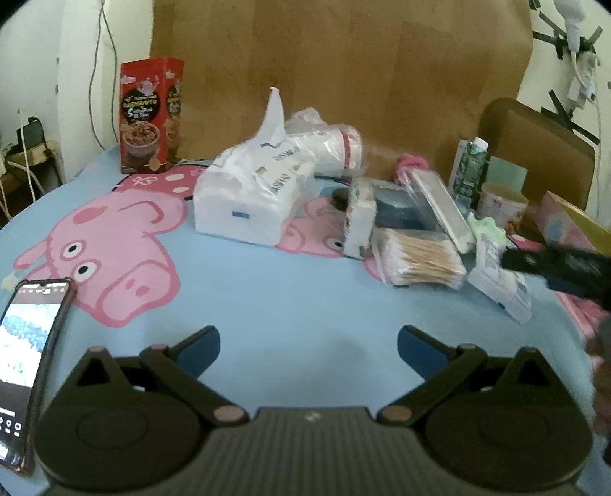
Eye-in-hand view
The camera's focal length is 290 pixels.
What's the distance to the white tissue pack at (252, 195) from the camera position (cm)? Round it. 23
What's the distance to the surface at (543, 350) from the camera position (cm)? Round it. 18
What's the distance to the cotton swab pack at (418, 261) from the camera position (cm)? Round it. 23
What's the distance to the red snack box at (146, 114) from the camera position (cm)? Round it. 33
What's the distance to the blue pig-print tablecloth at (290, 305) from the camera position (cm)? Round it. 20
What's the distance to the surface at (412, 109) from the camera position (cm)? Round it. 45
